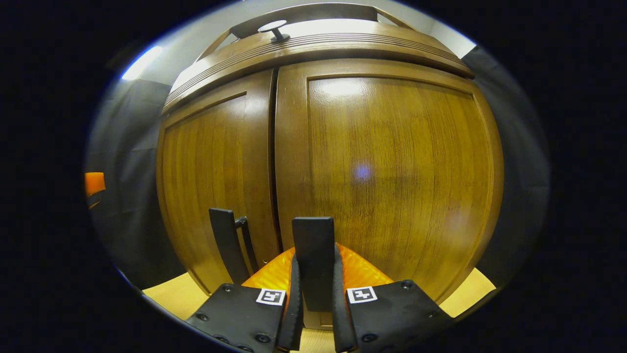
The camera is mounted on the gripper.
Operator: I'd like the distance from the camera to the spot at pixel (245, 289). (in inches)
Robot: Close to 2.4 inches.
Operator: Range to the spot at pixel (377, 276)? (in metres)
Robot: The depth is 0.079 metres.
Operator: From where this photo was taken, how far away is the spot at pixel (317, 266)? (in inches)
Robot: About 4.2 inches.
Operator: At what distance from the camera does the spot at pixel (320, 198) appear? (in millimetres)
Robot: 166 millimetres or so.
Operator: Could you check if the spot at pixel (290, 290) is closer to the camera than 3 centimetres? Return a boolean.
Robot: False
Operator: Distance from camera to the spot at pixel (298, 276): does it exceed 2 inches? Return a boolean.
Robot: True
